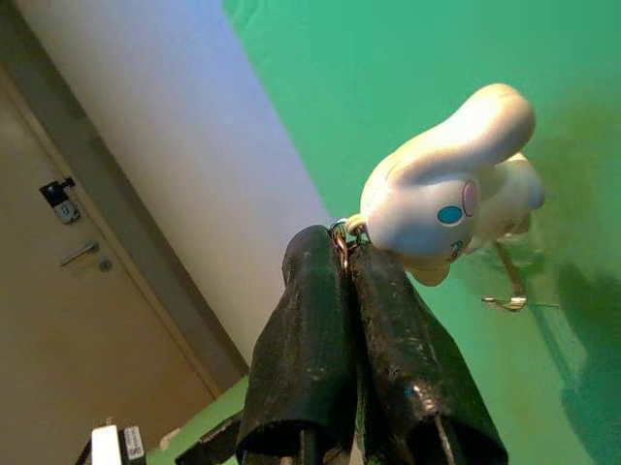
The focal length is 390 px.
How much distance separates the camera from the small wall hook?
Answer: The estimated depth of the small wall hook from the camera is 127 mm.
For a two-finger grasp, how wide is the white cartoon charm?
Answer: To fit around the white cartoon charm, the fingers should spread 38 mm.
